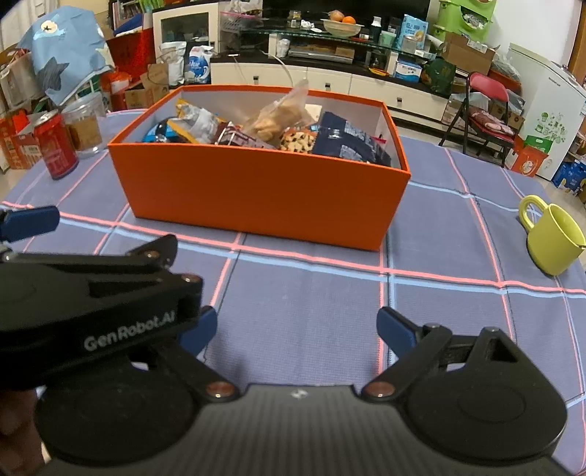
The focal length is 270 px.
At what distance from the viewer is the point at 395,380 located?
6.1cm

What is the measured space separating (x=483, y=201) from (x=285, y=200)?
1.093 ft

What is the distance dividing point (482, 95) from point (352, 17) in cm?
88.9

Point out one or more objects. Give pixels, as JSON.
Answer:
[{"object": "yellow-green ceramic mug", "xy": [553, 240]}]

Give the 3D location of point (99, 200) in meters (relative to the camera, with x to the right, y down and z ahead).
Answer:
(-0.281, -0.060, 0.296)

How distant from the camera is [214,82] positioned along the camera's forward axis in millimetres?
1343

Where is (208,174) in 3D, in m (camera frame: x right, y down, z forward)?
(-0.082, -0.060, 0.223)

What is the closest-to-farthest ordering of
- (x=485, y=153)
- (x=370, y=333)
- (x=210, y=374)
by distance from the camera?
(x=210, y=374) → (x=370, y=333) → (x=485, y=153)

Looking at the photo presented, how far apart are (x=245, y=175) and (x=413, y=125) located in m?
1.566

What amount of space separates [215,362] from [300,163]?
169 mm

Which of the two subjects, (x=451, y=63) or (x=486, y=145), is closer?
(x=451, y=63)

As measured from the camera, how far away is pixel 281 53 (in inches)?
48.76

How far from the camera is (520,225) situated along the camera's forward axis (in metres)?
0.342

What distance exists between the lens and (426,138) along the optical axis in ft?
4.475

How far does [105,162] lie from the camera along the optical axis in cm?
35.6

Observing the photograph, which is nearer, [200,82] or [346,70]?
[346,70]

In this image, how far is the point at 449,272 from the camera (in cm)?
26.9

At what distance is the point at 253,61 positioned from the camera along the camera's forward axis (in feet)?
4.099
